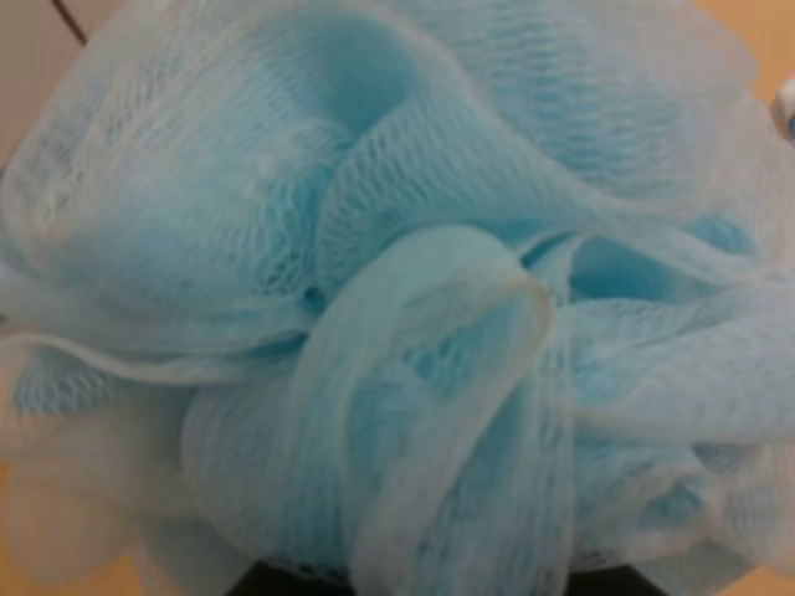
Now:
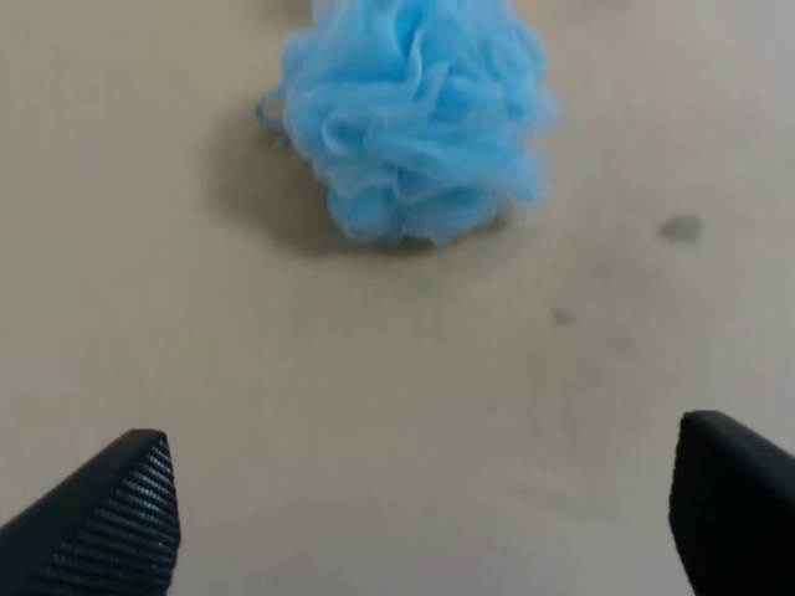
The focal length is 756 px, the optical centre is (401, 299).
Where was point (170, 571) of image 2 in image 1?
on the gripper
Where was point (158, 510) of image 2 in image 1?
on the gripper
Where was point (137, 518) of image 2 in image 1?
on the gripper
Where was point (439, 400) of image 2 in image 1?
out of view
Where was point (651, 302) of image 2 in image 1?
out of view
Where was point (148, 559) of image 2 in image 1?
on the gripper
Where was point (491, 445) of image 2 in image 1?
out of view
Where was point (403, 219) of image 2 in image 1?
out of view
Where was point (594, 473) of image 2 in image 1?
out of view
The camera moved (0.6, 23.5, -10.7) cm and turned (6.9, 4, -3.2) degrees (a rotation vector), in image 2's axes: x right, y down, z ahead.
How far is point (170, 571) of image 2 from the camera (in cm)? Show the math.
Same point in image 1: it moves with the camera, so can't triangulate
Estimated depth ≈ 11.2 cm
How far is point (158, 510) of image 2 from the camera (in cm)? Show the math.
Same point in image 1: it moves with the camera, so can't triangulate
Estimated depth ≈ 11.0 cm
